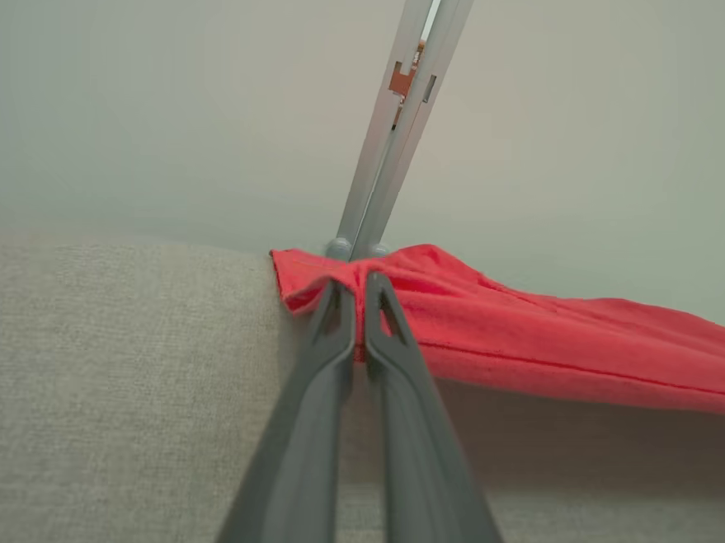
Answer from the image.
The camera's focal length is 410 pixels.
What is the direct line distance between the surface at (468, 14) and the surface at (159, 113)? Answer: ~40.3 centimetres
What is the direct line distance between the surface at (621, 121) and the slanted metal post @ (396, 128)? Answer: ~33.5 centimetres
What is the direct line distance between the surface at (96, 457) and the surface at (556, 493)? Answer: ~20.0 centimetres
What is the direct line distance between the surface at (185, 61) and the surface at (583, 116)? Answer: ~54.1 centimetres
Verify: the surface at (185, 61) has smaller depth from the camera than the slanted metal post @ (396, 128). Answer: yes
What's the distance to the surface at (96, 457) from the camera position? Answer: ~14.4 centimetres
